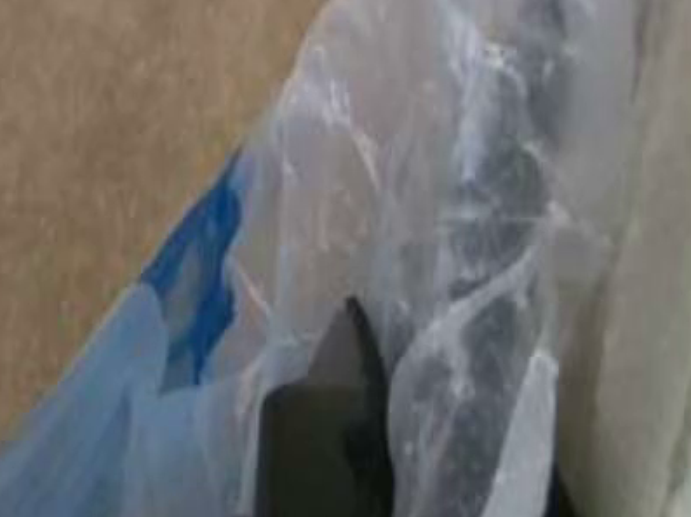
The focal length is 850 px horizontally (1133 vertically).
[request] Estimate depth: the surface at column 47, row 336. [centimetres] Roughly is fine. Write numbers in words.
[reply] Forty-two centimetres
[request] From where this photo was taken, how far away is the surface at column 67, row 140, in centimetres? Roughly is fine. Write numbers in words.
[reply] Forty-seven centimetres
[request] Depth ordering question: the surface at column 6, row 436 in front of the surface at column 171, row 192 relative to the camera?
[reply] Yes
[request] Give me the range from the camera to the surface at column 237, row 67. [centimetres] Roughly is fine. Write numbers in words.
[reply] Fifty-three centimetres
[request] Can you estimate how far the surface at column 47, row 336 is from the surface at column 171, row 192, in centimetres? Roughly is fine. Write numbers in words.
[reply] Ten centimetres
